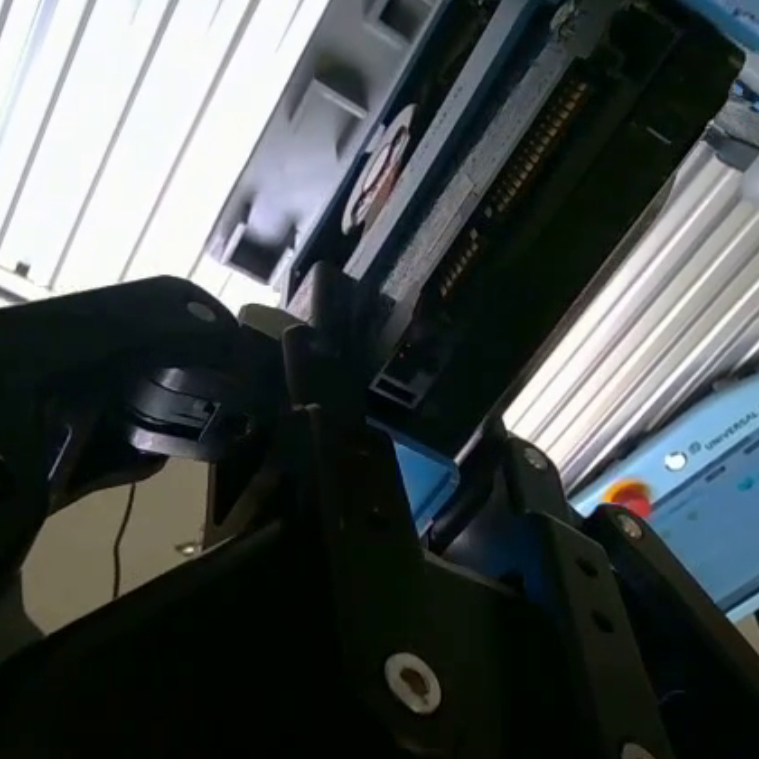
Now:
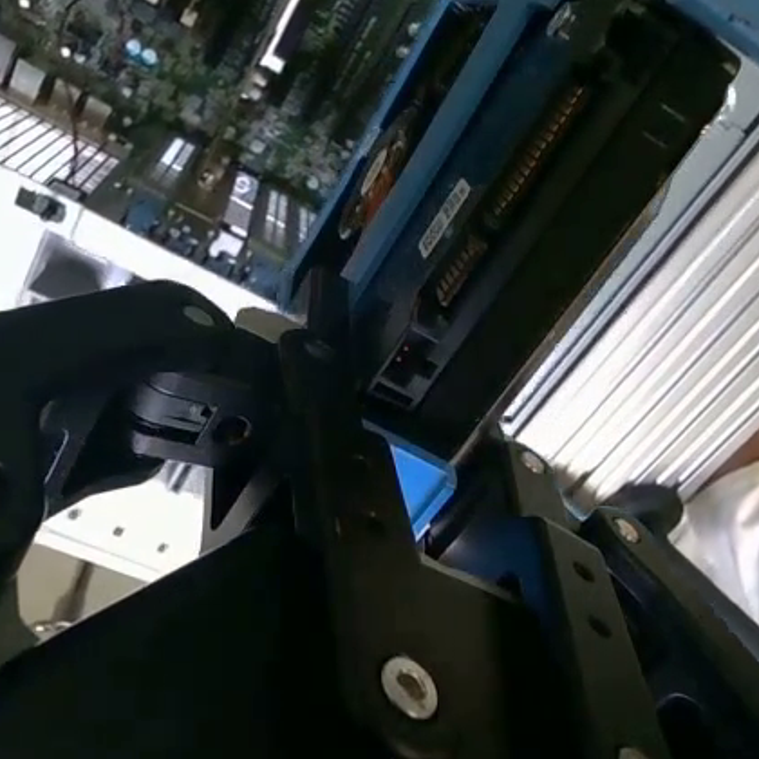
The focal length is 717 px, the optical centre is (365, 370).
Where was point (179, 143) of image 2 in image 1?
out of view
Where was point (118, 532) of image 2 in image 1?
hidden
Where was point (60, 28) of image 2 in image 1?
out of view
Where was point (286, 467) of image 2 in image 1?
on the gripper
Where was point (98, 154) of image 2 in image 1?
out of view
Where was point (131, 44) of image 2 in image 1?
out of view
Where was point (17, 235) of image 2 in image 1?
[286, 35]
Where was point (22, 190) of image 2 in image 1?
out of view
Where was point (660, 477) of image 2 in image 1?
out of view
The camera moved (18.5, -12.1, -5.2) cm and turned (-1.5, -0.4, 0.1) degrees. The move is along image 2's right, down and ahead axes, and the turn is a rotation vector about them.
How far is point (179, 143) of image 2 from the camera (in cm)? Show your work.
In image 1: out of view, so can't triangulate
Estimated depth ~ 40.0 cm
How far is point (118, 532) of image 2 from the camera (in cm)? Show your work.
In image 1: hidden, so can't triangulate
Estimated depth ~ 60.9 cm
